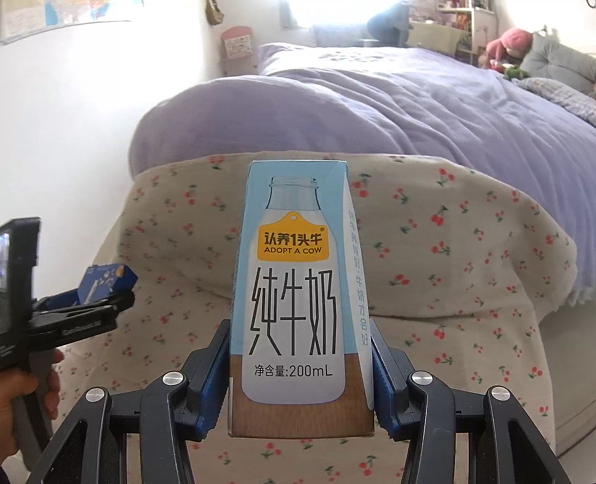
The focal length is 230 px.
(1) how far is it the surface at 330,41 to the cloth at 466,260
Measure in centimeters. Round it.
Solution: 268 cm
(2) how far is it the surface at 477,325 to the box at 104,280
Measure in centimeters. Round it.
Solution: 40 cm
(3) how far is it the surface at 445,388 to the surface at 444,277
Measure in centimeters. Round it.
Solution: 18 cm
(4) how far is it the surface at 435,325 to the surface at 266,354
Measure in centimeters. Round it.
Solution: 22 cm
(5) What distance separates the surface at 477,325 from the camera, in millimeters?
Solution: 225 mm
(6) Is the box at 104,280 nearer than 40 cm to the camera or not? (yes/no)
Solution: yes
